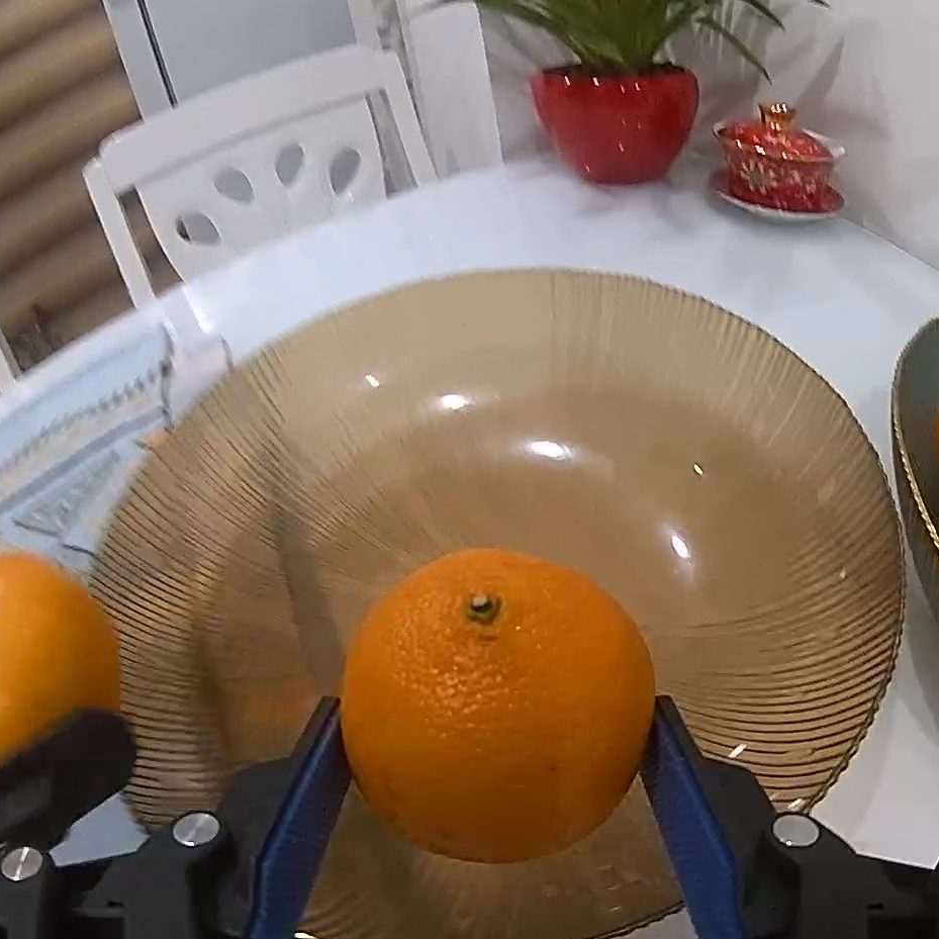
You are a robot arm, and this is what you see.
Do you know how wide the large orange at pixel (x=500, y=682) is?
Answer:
The large orange at pixel (x=500, y=682) has a width of 2.0 inches.
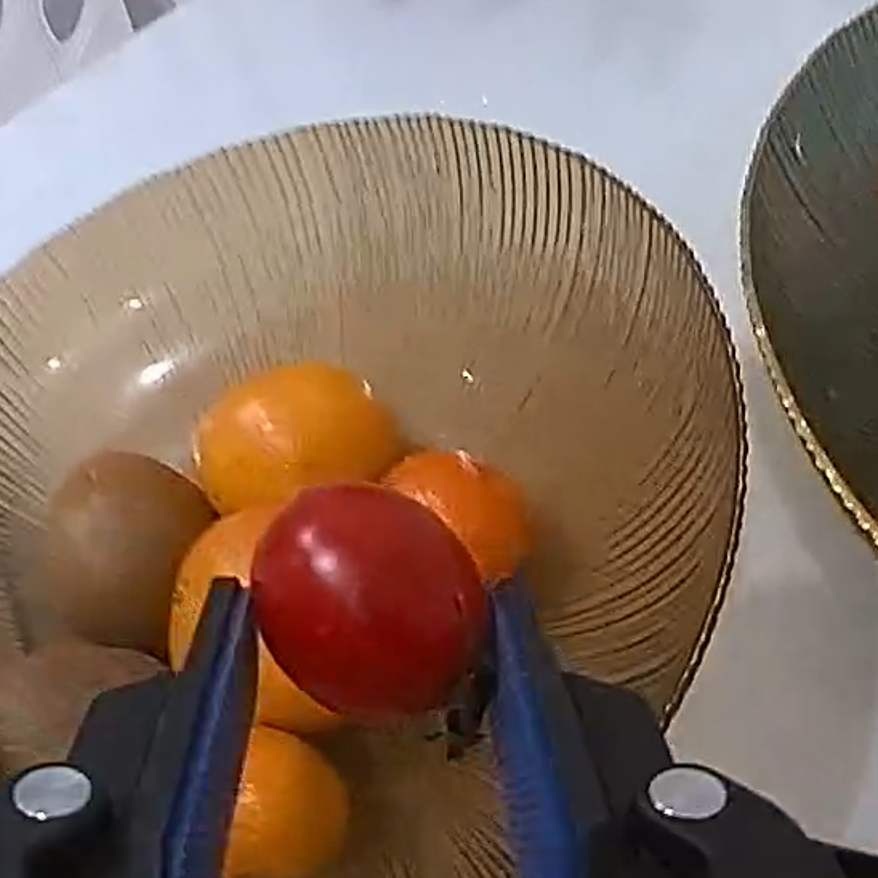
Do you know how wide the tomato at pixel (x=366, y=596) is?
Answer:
The tomato at pixel (x=366, y=596) has a width of 1.1 inches.
